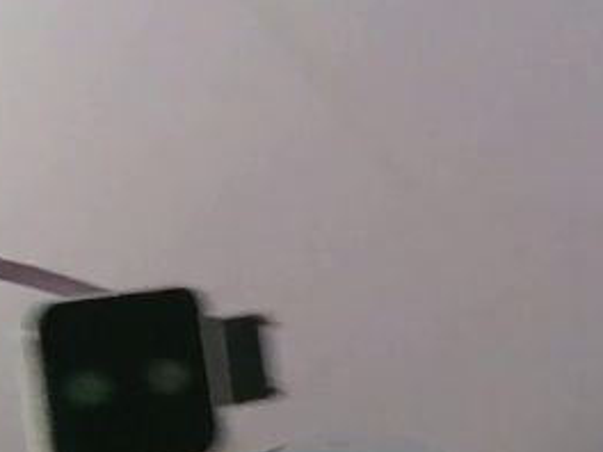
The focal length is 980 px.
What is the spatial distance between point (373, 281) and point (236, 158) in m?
0.129

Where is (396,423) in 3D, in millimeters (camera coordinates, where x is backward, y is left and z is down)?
(-712, -70, 146)

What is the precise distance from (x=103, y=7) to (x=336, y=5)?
6.04 inches

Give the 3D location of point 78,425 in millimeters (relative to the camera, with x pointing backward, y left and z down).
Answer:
(-205, 47, 42)

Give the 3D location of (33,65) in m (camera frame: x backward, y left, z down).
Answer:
(-0.664, 0.177, -0.105)

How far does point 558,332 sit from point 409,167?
16.4 centimetres

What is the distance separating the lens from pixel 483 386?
0.714 metres

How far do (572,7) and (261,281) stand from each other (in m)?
0.284

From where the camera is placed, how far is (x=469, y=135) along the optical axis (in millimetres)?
690

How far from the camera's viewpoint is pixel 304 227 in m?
0.690

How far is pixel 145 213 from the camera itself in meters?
0.680

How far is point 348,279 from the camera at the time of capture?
2.285ft

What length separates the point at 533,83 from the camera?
0.689 m

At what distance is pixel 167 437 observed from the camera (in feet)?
0.685

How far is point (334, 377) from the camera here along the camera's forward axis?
70.5 cm

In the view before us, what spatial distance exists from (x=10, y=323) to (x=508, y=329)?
355mm

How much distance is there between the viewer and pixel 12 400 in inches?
27.37

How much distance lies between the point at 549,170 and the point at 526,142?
1.02 inches
